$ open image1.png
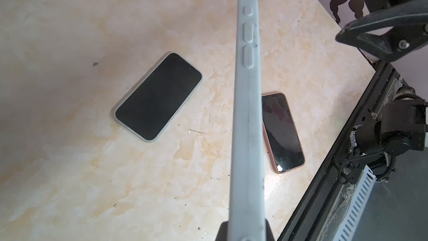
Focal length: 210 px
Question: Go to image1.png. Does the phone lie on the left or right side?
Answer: left

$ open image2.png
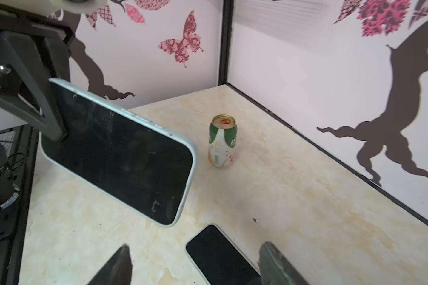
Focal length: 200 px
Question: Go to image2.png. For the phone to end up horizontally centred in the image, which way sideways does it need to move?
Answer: right

